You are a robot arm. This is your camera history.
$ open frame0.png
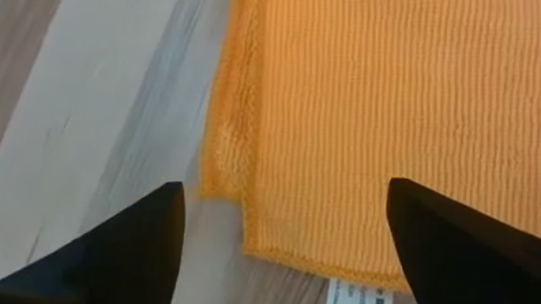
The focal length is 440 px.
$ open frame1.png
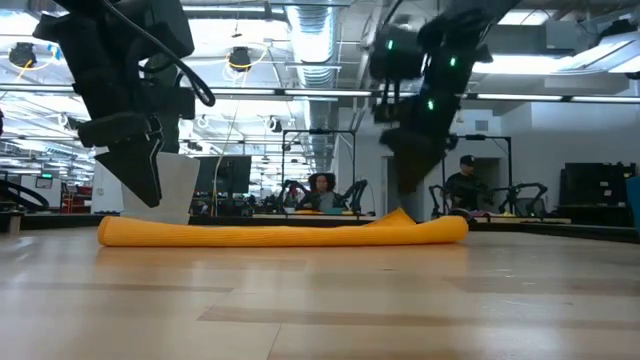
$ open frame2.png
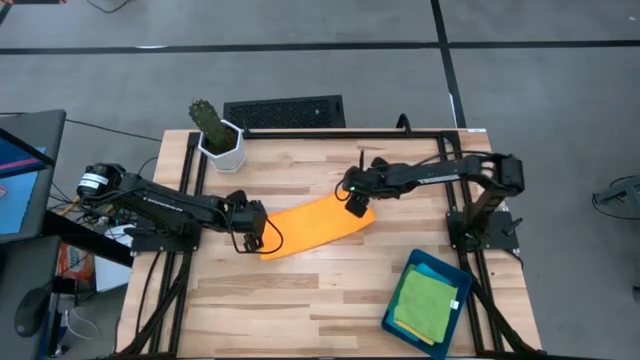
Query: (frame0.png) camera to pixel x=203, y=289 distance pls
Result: Roughly 15.7 cm
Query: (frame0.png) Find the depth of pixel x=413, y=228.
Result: Roughly 9.5 cm
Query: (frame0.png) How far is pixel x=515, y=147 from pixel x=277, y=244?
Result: Roughly 8.4 cm
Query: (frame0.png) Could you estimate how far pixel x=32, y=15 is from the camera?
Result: Roughly 16.3 cm
